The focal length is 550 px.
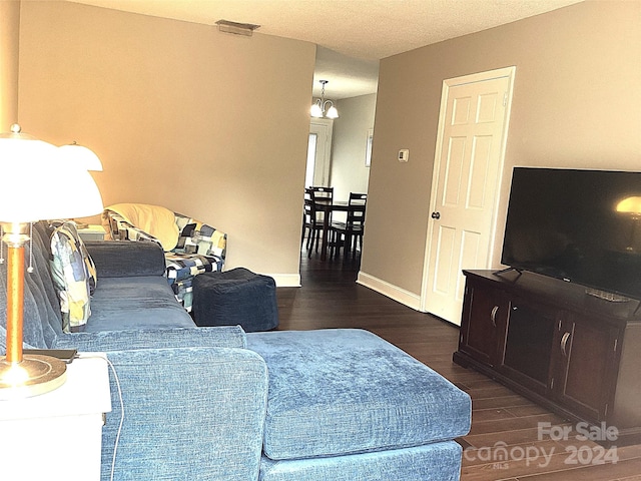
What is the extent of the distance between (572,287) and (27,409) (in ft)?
10.1

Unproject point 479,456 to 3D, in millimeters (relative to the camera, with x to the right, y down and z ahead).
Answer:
(710, 965, 2479)

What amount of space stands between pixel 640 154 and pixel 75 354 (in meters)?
3.07

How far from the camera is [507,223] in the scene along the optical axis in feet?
12.1

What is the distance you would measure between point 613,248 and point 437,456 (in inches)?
67.5

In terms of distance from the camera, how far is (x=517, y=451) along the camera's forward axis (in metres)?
2.56

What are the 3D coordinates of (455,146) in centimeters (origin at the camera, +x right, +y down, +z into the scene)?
(115, -80, 471)

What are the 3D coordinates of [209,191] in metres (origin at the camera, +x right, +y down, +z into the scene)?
(-1.07, -0.47, 5.38)

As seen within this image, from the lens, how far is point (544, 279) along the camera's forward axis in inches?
139

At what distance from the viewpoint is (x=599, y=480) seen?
2.38 m

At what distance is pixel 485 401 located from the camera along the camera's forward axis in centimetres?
311

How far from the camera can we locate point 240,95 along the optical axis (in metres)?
5.35

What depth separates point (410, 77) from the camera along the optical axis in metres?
5.38

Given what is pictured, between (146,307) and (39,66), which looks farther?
(39,66)

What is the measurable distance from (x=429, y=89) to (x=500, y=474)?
362 cm

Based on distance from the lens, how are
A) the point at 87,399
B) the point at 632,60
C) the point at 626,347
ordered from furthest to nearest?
the point at 632,60, the point at 626,347, the point at 87,399

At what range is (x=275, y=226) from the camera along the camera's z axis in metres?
5.69

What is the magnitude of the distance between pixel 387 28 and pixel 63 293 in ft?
11.4

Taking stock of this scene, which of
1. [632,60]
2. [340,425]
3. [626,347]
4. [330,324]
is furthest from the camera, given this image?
[330,324]

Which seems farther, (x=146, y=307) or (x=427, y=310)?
(x=427, y=310)

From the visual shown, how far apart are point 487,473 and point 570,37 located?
9.16 ft

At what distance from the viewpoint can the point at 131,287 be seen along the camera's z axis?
3260mm

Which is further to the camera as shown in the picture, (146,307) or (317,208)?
(317,208)
